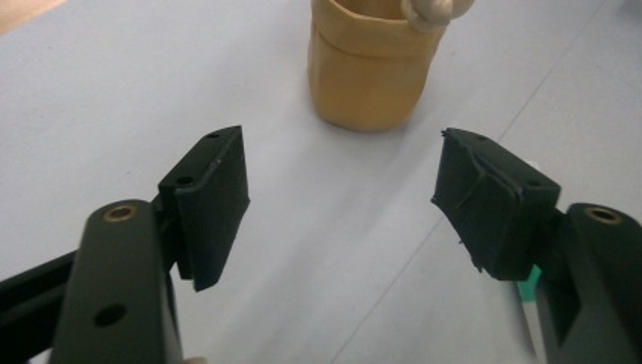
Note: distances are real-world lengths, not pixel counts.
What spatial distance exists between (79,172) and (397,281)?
0.612 ft

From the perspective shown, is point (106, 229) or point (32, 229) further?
point (32, 229)

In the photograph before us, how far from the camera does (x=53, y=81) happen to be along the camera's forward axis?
0.210 metres

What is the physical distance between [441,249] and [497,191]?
0.331 ft

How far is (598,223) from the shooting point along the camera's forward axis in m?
0.070

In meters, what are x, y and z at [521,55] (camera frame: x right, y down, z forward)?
(0.147, -0.092, 0.236)

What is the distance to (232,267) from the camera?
0.167 meters

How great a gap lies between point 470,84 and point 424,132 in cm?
5.4

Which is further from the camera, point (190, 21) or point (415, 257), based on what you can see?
point (190, 21)

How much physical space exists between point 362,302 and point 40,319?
5.11 inches

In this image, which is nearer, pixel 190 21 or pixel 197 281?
pixel 197 281

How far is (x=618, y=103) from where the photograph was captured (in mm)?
222

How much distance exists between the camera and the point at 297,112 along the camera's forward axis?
20.8cm

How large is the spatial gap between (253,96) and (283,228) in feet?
0.298

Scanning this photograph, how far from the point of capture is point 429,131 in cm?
20.6

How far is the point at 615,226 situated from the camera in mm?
69

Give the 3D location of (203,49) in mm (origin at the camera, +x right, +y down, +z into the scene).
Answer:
(-81, -92, 227)

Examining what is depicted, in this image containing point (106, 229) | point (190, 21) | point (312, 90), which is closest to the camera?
point (106, 229)

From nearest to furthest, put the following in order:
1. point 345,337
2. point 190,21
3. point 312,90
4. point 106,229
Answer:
point 106,229
point 345,337
point 312,90
point 190,21

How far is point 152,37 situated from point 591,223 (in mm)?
263

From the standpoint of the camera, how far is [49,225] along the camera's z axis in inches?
6.75

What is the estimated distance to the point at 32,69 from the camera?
0.700 feet

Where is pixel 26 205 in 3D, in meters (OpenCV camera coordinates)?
(-0.158, 0.013, 0.175)
